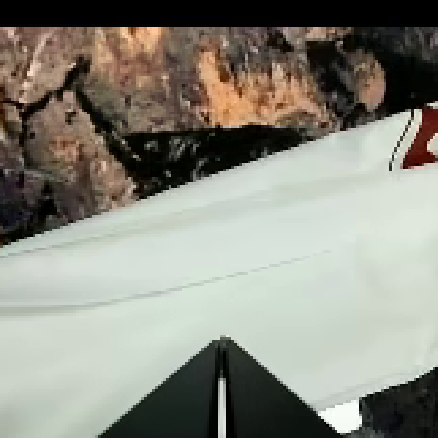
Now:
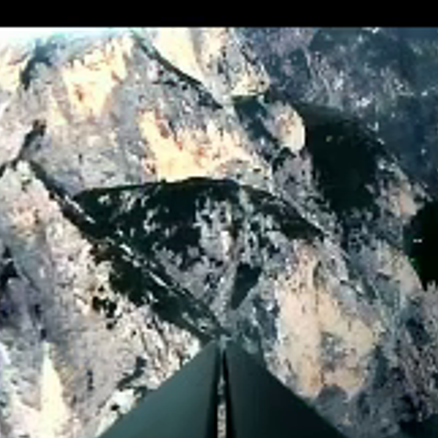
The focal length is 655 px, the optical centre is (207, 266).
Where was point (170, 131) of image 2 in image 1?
[230, 75]
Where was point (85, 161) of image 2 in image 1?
[132, 105]
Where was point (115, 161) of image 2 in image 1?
[166, 107]
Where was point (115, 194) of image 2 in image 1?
[163, 140]
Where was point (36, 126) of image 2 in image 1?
[80, 62]
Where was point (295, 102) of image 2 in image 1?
[378, 50]
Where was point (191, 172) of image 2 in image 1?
[250, 122]
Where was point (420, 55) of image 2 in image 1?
out of view
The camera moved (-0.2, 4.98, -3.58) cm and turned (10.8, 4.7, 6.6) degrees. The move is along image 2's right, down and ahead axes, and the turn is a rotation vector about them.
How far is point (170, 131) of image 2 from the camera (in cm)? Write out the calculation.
Match in image 1: (230, 75)
Lens distortion: small
With the camera's turn undone = (230, 75) rotated by (-10.8, -4.7, -6.6) degrees = (162, 205)
Disparity in y = 205 - 131 = 74 px
Pixels from centre = 205 - 266 = -61 px
Depth = (focal length · move down - pixels from centre · move ahead) / disparity = (655 · 4.98 - (-61) · (-3.58)) / 74 = (3261.9 - 218.38) / 74 = 3043.52 / 74 = 41.1 cm
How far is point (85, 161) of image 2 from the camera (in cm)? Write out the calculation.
Match in image 1: (132, 105)
Lens distortion: small
With the camera's turn undone = (132, 105) rotated by (-10.8, -4.7, -6.6) degrees = (69, 243)
Disparity in y = 243 - 161 = 82 px
Pixels from centre = 243 - 266 = -23 px
Depth = (focal length · move down - pixels from centre · move ahead) / disparity = (655 · 4.98 - (-23) · (-3.58)) / 82 = (3261.9 - 82.34) / 82 = 3179.56 / 82 = 38.8 cm
